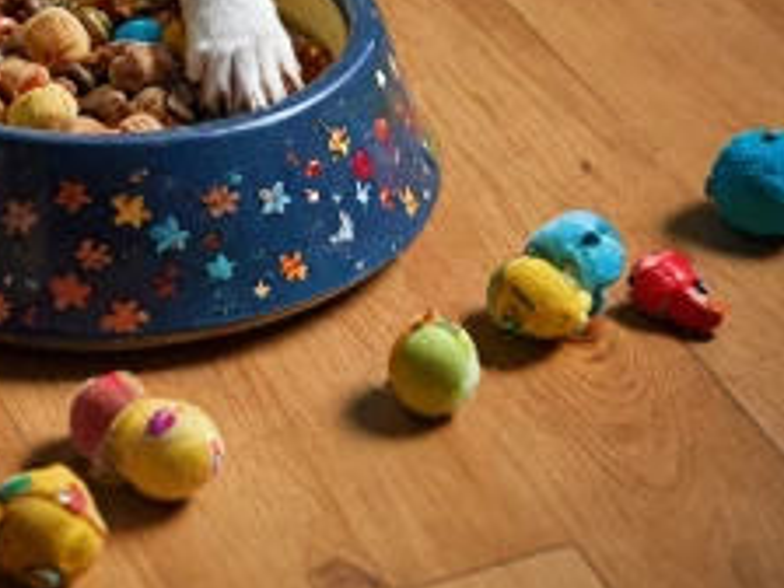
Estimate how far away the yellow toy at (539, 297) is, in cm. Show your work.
Edge pixels: (485, 297), (592, 297)
Real span ~ 8.3 cm
Span in pixels = 592 - 485 = 107 px
Focal length ~ 2750 px
Depth = focal length * real span / span in pixels = 2750 * 8.3 / 107 = 213.3 cm
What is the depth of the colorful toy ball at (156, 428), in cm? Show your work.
Edge pixels: (70, 403), (218, 473)
Real span ~ 11.6 cm
Span in pixels = sqrt((218 - 70)**2 + (473 - 403)**2) = 164 px
Depth = focal length * real span / span in pixels = 2750 * 11.6 / 164 = 194.5 cm
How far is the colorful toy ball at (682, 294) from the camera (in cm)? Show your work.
Edge pixels: (630, 269), (724, 317)
Real span ~ 8.4 cm
Span in pixels = sqrt((724 - 630)**2 + (317 - 269)**2) = 106 px
Depth = focal length * real span / span in pixels = 2750 * 8.4 / 106 = 217.9 cm
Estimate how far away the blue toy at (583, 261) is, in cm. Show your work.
Edge pixels: (548, 220), (619, 283)
Real span ~ 7.5 cm
Span in pixels = sqrt((619 - 548)**2 + (283 - 220)**2) = 95 px
Depth = focal length * real span / span in pixels = 2750 * 7.5 / 95 = 217.1 cm
